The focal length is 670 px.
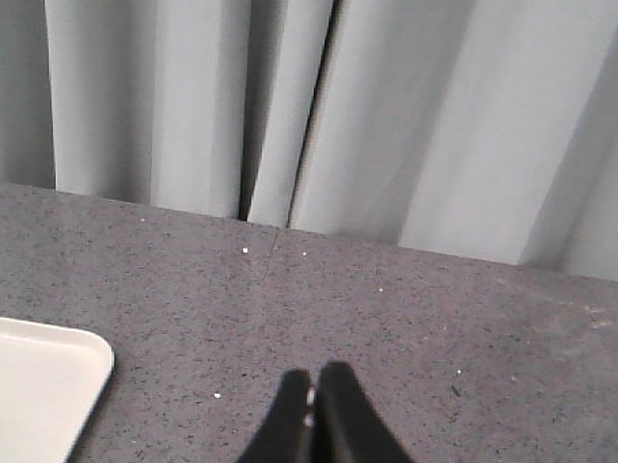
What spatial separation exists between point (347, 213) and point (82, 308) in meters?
0.272

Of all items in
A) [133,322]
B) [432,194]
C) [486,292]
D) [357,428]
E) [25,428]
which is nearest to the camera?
[357,428]

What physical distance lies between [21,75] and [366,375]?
44.0 centimetres

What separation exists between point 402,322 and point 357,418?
0.493 metres

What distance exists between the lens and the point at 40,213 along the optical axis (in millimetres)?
645

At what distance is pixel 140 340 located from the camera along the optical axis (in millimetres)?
517

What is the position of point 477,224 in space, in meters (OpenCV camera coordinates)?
(0.170, -0.007, 0.673)

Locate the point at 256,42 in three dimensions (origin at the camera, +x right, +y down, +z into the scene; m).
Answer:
(-0.048, -0.172, 0.610)

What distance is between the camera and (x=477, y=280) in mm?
643

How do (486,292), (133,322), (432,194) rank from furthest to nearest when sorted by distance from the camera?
(432,194)
(486,292)
(133,322)

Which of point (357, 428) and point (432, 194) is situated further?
point (432, 194)

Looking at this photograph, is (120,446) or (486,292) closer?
(120,446)

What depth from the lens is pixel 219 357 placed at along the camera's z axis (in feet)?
1.683

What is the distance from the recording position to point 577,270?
71.3 centimetres

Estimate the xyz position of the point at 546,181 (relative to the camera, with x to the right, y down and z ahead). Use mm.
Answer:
(221, -47, 623)

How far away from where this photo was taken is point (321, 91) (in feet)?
1.998

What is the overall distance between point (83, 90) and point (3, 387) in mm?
292

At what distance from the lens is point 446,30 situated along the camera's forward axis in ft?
1.951

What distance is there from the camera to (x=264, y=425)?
3.59 inches

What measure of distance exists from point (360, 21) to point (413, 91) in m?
0.093

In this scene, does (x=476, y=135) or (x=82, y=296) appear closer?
(x=82, y=296)

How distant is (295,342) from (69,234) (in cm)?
24.2

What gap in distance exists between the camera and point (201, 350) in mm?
516
